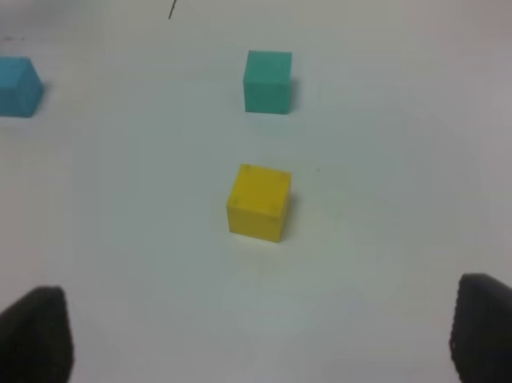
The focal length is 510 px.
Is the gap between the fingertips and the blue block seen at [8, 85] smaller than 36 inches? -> Yes
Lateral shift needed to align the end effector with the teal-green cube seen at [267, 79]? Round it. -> 1 inch to the right
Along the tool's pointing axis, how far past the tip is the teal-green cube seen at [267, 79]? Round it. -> ~14 inches
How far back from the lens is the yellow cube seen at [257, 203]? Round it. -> ~15 inches
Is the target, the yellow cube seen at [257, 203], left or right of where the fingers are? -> Right
